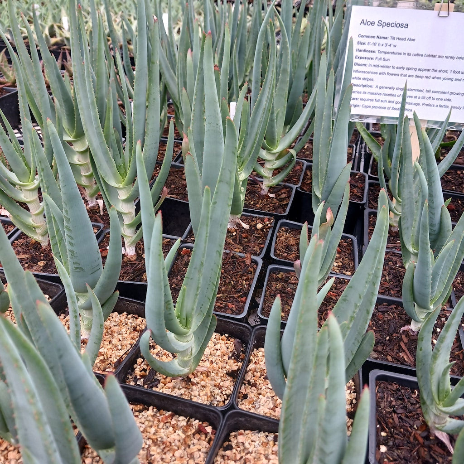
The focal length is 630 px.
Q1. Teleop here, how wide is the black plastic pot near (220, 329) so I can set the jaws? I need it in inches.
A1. 3.3 in

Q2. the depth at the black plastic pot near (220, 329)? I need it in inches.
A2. 22.7 in

